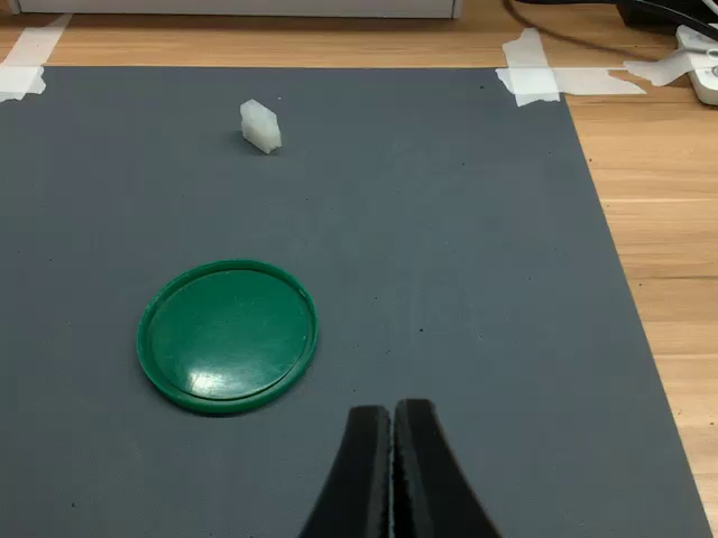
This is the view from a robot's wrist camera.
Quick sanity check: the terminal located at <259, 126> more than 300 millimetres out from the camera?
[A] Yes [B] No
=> [A] Yes
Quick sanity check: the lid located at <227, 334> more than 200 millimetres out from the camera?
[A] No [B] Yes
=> [B] Yes
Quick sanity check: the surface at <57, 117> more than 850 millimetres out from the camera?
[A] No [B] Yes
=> [A] No
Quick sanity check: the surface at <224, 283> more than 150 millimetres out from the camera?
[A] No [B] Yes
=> [B] Yes
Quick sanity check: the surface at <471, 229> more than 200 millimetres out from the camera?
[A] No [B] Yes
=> [B] Yes
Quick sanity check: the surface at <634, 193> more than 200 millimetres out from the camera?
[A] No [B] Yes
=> [B] Yes
